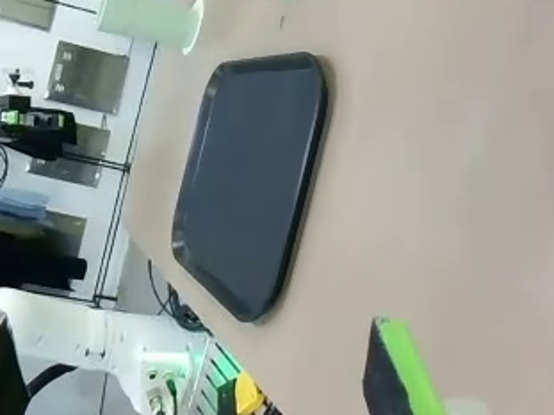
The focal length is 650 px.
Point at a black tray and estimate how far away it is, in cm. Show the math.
Pixel: (244, 186)
Opposite edges: (217, 300), (277, 56)
Size in the image = √((277 - 217)² + (300 - 56)²) = 251 px
Real size ≈ 26.8 cm
Distance = focal length · real size / size in the image = 650 · 26.8 / 251 = 69.4 cm
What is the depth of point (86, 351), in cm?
105.4
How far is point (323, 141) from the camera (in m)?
0.559
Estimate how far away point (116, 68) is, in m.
4.450
